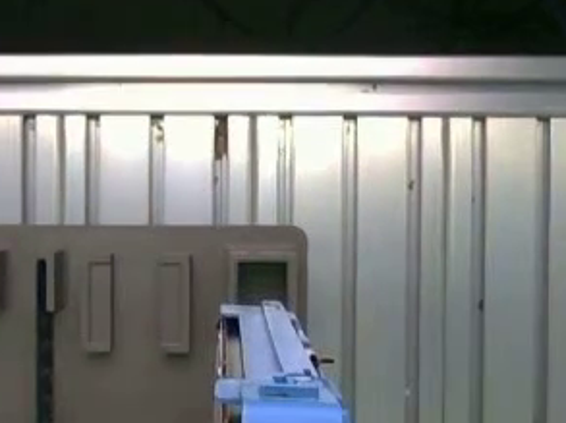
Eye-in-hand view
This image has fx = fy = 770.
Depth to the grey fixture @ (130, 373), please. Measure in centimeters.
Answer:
Approximately 46.2 cm.
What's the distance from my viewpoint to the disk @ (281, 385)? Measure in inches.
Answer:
Approximately 5.6 in.
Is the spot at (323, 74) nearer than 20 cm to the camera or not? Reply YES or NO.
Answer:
NO.
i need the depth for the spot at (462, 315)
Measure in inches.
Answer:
Approximately 19.0 in.
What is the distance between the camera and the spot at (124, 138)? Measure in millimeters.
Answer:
Approximately 470 mm.
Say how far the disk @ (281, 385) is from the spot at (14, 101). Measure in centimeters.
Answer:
Approximately 37.6 cm.
